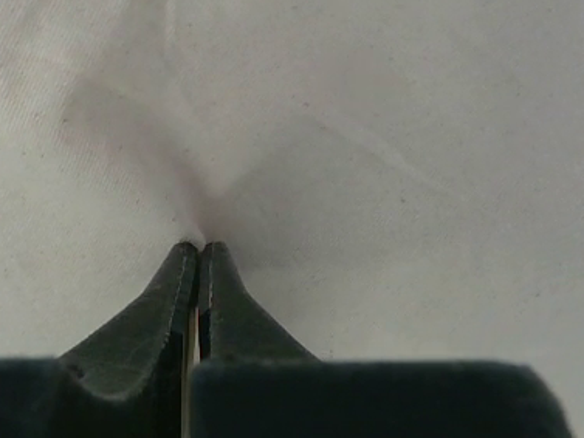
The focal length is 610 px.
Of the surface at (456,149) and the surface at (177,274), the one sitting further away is the surface at (456,149).
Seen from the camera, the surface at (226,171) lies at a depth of 144 millimeters.
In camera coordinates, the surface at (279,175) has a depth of 146 millimeters.
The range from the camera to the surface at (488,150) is 147 millimeters.
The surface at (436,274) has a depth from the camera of 157 millimeters.
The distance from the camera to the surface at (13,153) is 139 millimeters.
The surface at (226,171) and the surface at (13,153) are 52 millimeters apart.
